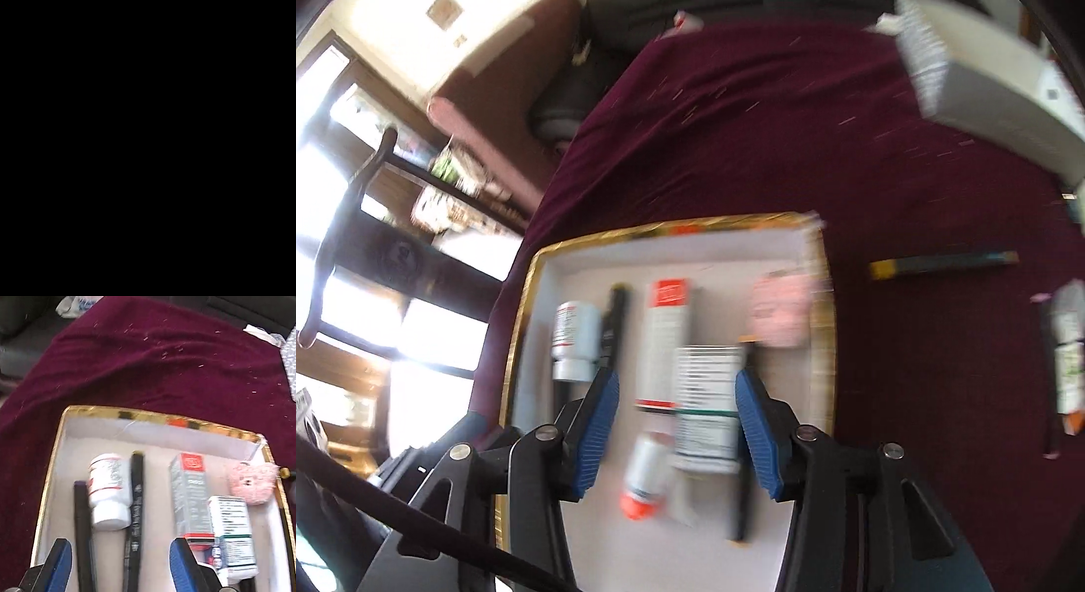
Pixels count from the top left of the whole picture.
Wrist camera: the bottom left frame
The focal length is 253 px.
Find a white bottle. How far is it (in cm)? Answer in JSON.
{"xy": [108, 491], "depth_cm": 20.2}
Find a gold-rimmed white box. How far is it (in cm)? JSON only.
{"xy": [51, 483], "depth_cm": 20.0}
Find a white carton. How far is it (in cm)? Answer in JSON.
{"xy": [234, 532], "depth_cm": 20.0}
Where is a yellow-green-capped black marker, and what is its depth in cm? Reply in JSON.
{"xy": [133, 528], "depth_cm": 21.0}
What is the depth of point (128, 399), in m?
0.306
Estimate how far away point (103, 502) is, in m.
0.200
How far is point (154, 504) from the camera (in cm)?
23.8
